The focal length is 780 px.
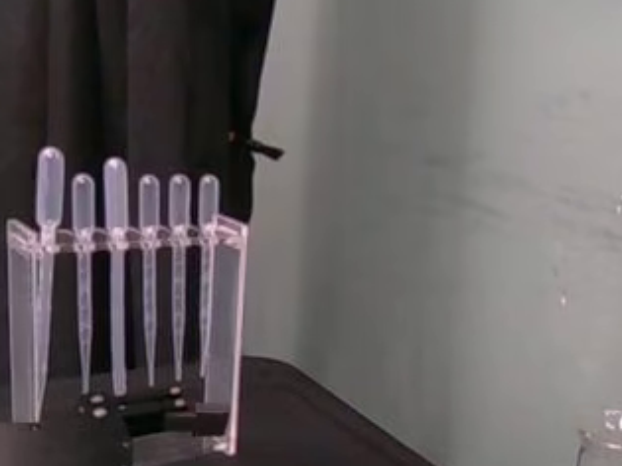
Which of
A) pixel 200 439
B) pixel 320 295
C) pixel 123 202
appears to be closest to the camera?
pixel 123 202

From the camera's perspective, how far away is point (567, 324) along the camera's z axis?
2.853ft

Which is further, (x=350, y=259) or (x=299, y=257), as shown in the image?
(x=299, y=257)

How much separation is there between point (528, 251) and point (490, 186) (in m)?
0.104

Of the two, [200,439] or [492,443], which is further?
[492,443]

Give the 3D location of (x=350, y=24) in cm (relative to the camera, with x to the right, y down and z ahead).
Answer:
(6.5, -32.6, 124.6)

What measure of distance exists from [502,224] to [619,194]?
0.186 m

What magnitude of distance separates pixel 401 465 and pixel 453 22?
62.2 centimetres

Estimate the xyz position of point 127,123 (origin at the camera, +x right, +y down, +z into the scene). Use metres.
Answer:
(-0.204, -0.123, 0.928)

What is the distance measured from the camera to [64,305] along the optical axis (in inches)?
37.69

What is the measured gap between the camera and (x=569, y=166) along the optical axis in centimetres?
85.9

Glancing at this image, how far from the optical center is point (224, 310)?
2.093 feet

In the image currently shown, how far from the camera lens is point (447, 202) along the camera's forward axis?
1056 millimetres

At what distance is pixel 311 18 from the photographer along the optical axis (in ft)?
4.425

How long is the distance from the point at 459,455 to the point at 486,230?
32.5cm

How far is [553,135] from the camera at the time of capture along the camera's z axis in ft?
2.884

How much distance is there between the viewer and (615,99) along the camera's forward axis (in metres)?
0.803

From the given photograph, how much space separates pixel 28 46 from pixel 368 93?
18.52 inches

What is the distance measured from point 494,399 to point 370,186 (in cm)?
39.8

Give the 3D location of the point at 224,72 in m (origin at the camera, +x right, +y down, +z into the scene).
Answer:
(-0.099, -0.189, 0.958)

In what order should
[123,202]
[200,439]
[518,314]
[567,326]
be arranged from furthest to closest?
[518,314], [567,326], [200,439], [123,202]

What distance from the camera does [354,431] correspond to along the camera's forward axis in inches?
27.66

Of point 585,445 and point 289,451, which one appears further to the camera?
point 289,451
